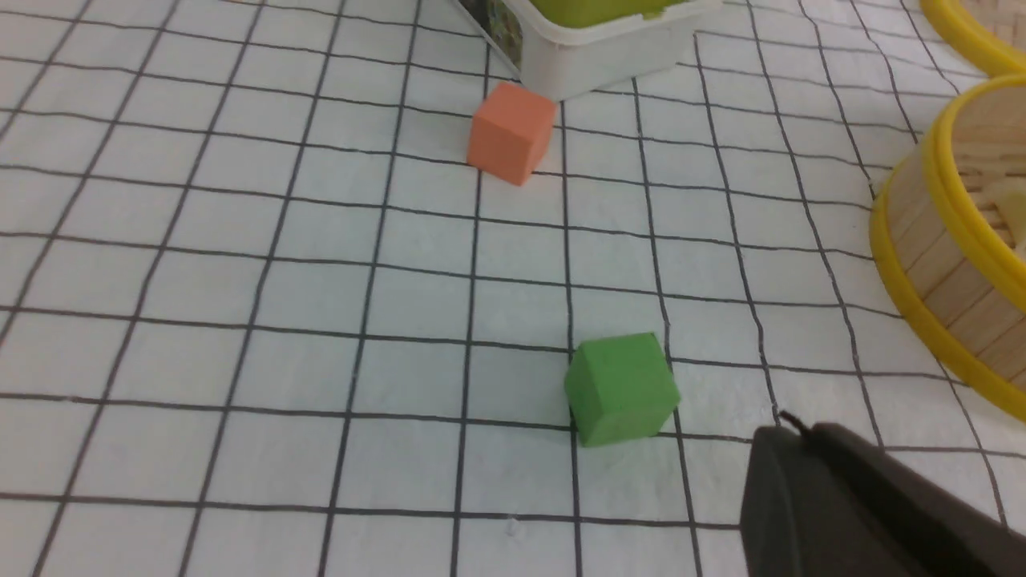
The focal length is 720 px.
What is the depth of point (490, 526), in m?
0.29
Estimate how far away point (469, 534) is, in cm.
28.3
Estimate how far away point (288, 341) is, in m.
0.32
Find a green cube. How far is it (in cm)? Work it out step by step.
Position in the image: (621, 389)
Edge pixels: (568, 399), (674, 377)
Apparent size = sqrt((674 - 568)^2 + (399 - 377)^2) = 108 px
Real size: about 4.7 cm
Depth = focal length * real size / apparent size = 720 * 4.7 / 108 = 31.3 cm
